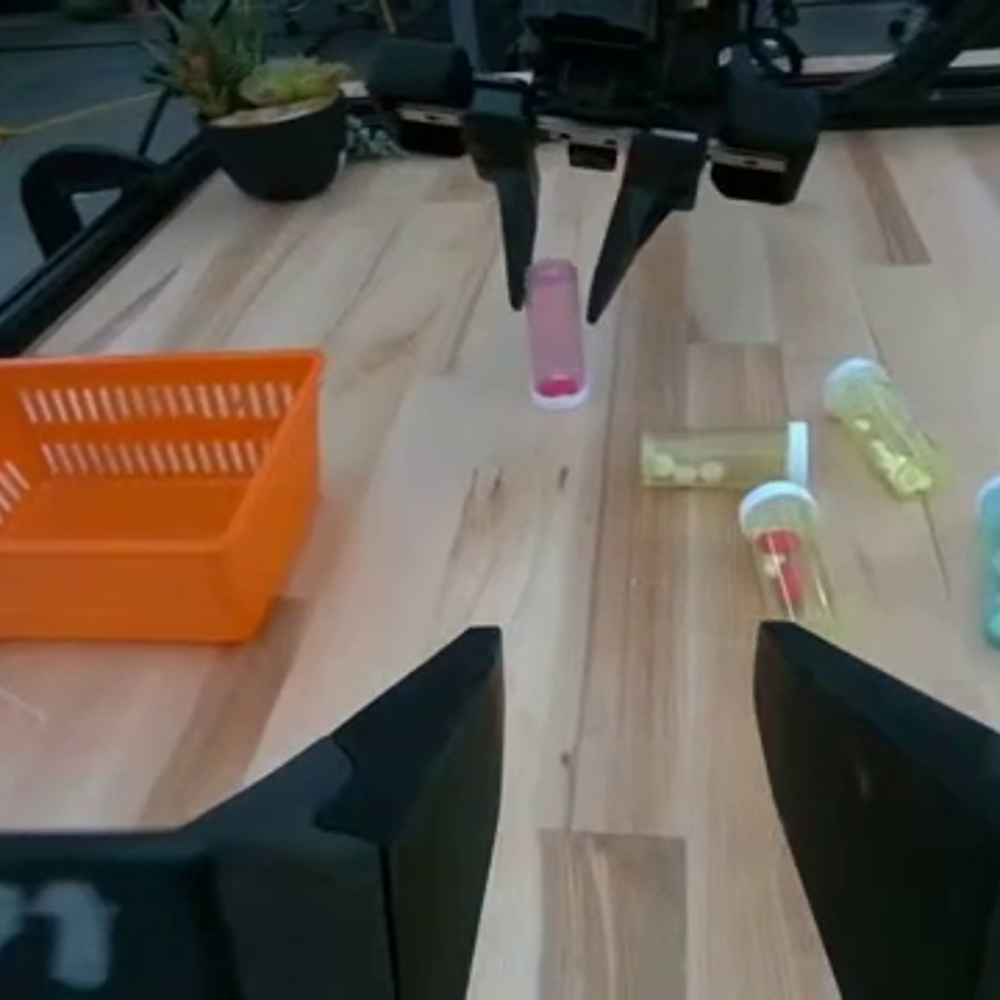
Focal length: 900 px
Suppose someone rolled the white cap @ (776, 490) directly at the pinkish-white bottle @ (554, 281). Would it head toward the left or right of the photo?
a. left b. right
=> a
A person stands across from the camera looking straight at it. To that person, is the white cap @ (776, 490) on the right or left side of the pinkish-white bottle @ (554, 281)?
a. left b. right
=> a
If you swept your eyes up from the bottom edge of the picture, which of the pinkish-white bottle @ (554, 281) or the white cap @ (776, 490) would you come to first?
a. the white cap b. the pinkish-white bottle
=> a
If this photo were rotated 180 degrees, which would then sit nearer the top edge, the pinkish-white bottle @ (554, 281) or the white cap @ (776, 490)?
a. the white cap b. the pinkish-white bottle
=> a
